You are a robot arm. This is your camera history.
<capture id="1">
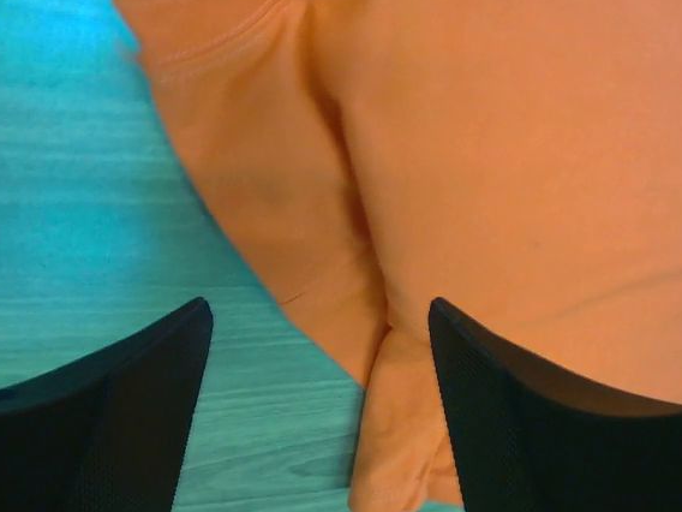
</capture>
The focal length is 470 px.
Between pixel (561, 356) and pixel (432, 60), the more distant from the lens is pixel (561, 356).
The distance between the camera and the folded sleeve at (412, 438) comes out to 25.0cm.
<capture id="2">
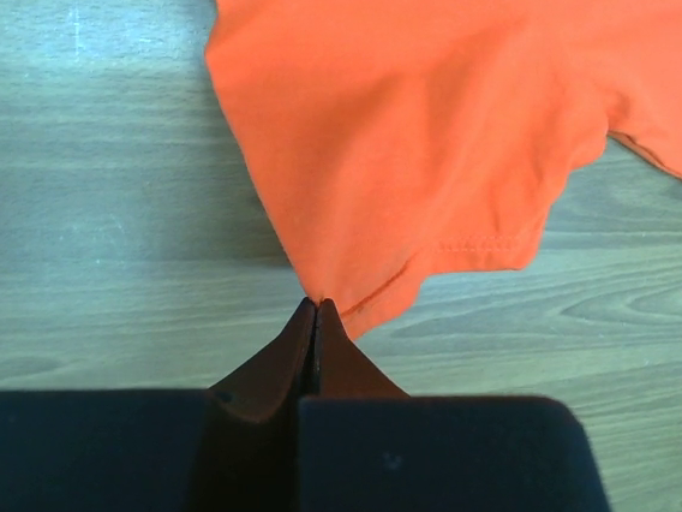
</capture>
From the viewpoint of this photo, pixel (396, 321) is 22.9cm away.
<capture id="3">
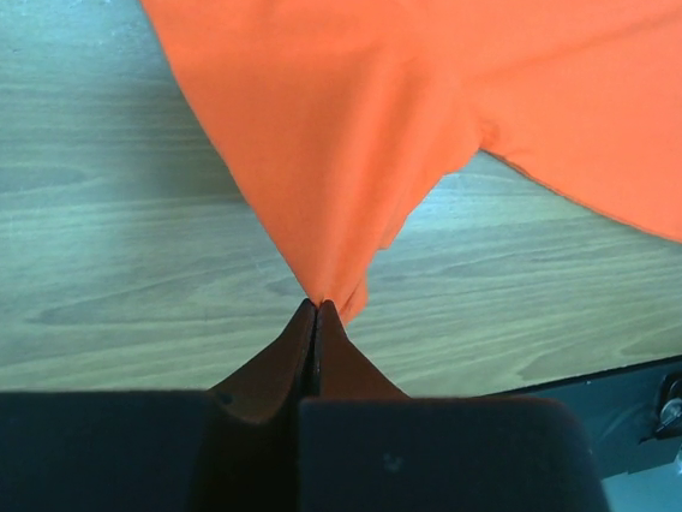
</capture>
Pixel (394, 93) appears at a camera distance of 24.0cm.
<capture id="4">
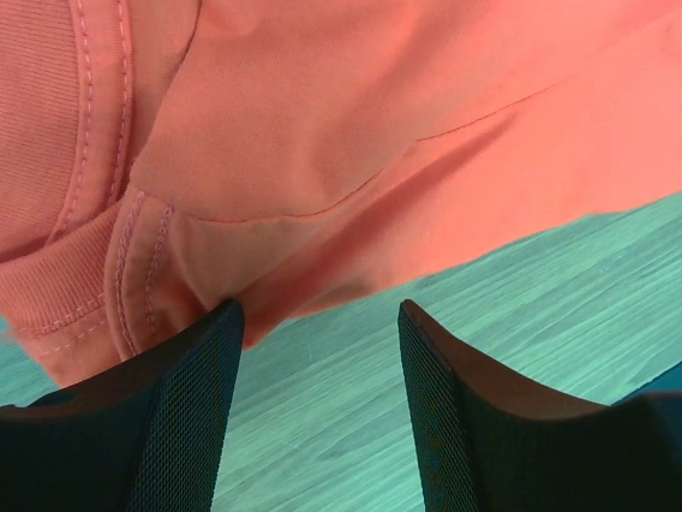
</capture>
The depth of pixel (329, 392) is 19.0cm.
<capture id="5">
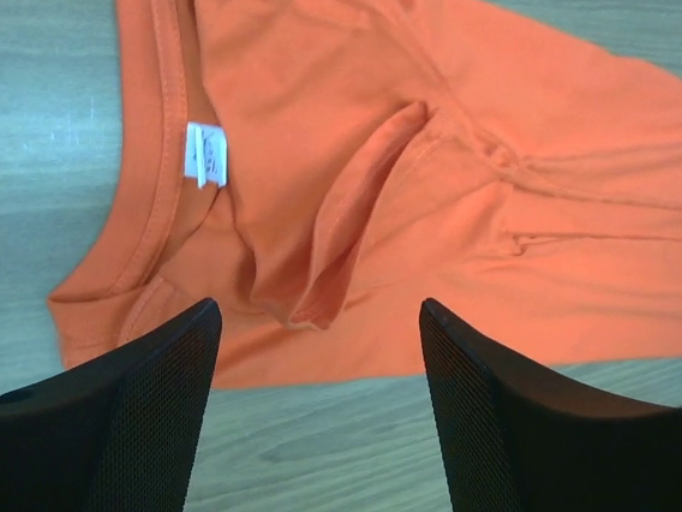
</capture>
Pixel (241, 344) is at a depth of 23.8cm.
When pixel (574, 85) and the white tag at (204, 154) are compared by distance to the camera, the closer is the white tag at (204, 154).
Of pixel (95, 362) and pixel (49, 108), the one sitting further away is pixel (49, 108).
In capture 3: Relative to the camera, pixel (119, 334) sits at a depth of 25.1cm.
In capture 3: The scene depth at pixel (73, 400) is 3.3cm.
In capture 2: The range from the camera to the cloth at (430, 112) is 19.3cm.
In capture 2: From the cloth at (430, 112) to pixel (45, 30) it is 14.3cm.
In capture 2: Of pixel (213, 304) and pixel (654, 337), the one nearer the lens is pixel (213, 304).
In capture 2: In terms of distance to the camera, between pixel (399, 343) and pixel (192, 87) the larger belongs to pixel (399, 343).
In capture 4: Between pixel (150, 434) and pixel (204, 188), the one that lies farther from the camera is pixel (204, 188).
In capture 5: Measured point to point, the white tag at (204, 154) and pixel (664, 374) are 41.8cm apart.
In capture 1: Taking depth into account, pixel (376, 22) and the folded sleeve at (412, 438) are 20.1cm apart.
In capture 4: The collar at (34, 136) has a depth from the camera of 10.5cm.
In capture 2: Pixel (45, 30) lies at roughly 15.4cm from the camera.
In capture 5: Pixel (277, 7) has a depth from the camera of 21.5cm.
